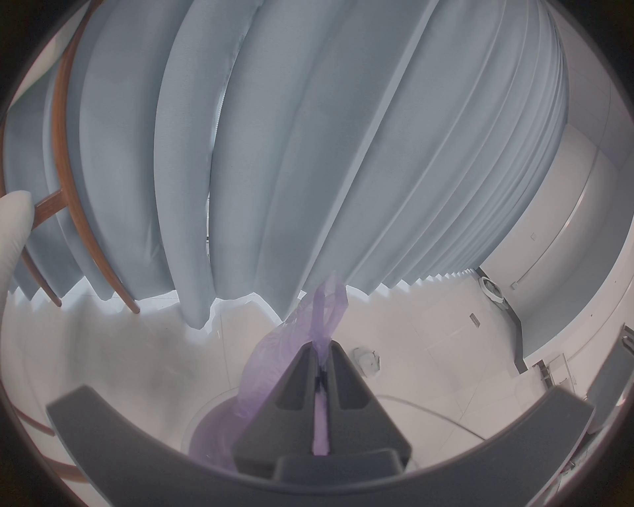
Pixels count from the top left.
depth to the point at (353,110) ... 199 mm
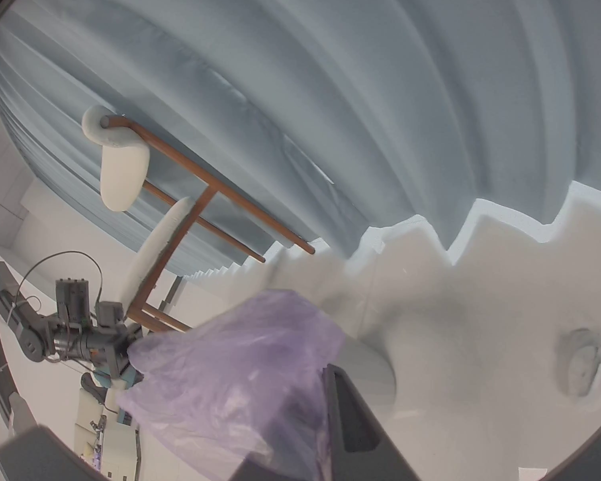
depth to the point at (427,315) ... 319 mm
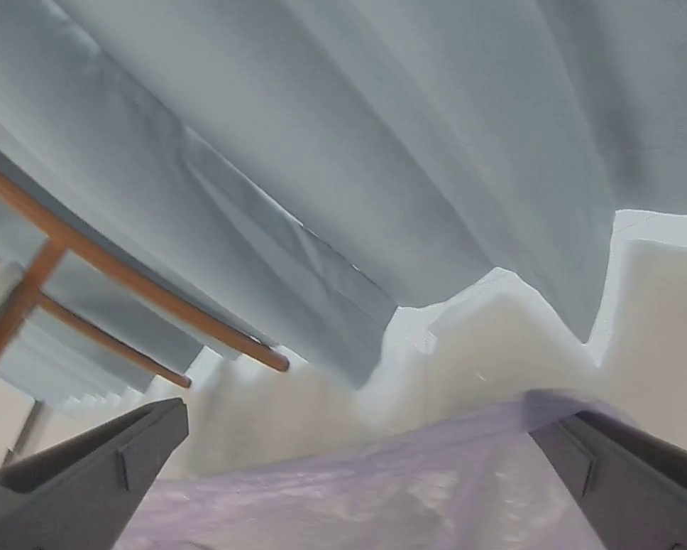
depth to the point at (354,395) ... 464 mm
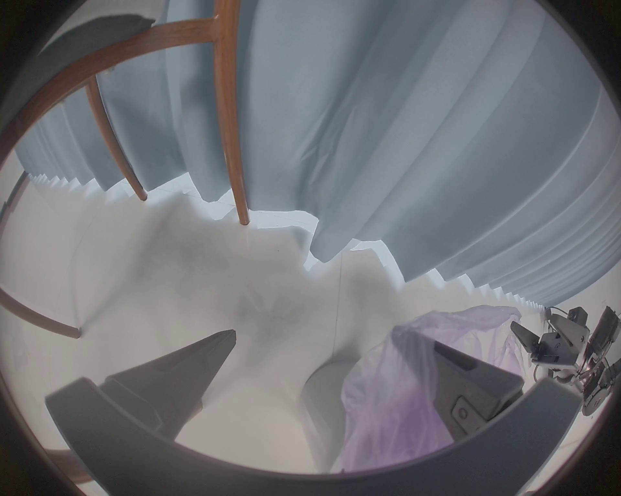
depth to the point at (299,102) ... 167 mm
